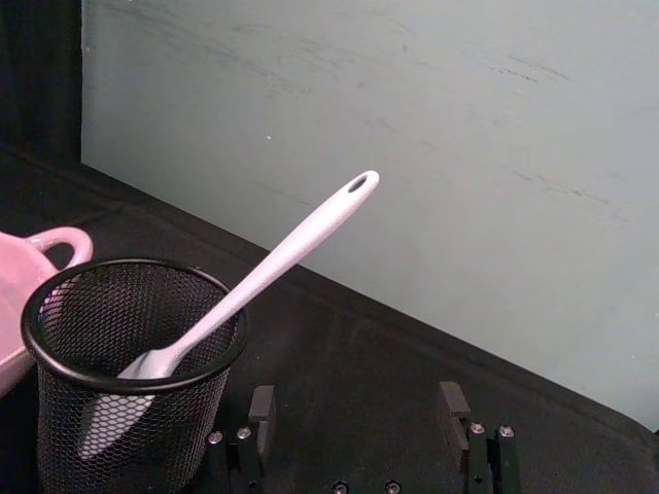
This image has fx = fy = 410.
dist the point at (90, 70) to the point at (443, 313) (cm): 84.2
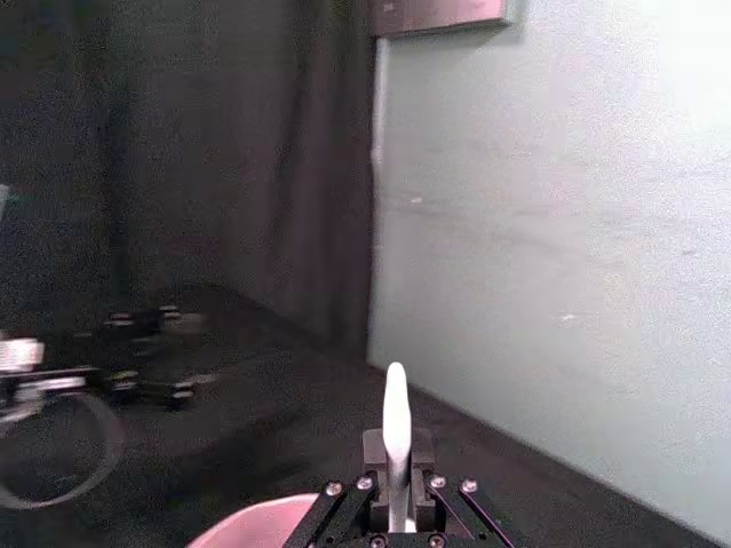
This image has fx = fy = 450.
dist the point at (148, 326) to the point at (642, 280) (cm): 63.9
